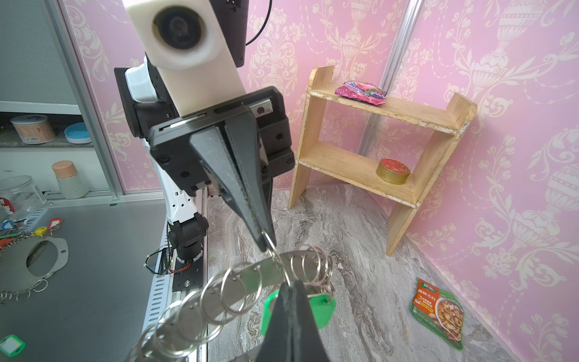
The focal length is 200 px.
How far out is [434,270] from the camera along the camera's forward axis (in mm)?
684

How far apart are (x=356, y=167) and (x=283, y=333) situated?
0.691 m

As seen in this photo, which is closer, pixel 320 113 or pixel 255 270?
pixel 255 270

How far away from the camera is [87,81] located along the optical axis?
564mm

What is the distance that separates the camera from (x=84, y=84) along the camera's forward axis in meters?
0.552

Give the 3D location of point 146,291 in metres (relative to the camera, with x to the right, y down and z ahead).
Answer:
(-0.355, 0.264, 0.497)

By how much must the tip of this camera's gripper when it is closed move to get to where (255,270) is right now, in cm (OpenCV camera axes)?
(-1.8, -0.5, 1.1)

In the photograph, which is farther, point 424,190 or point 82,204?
point 82,204

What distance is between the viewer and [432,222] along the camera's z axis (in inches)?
28.21

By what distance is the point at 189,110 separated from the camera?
0.144 meters

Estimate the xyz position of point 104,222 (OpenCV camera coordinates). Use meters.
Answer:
(-0.586, 0.134, 0.635)

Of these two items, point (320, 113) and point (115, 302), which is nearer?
point (115, 302)

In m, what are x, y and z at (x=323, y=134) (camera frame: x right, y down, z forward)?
(0.144, -0.176, 0.905)

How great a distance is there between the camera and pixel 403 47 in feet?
2.548

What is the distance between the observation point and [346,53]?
750 millimetres

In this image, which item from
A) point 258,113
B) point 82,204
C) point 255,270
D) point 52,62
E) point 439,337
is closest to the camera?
point 255,270

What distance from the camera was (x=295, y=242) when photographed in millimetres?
686

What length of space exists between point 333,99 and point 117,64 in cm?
61.1

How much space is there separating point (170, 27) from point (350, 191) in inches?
37.96

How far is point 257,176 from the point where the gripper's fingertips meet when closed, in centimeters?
6.1

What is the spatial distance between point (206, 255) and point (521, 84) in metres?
0.920

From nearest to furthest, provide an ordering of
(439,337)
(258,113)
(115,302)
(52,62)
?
(258,113)
(115,302)
(439,337)
(52,62)

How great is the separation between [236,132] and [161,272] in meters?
0.576

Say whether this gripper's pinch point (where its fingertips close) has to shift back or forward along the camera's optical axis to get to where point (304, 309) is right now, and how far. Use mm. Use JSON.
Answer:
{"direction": "back", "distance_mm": 20}

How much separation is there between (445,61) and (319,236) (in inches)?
26.55

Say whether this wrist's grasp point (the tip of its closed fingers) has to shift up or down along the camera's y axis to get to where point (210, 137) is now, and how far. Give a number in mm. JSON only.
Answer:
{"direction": "up", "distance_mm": 74}

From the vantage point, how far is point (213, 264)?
1.903 ft
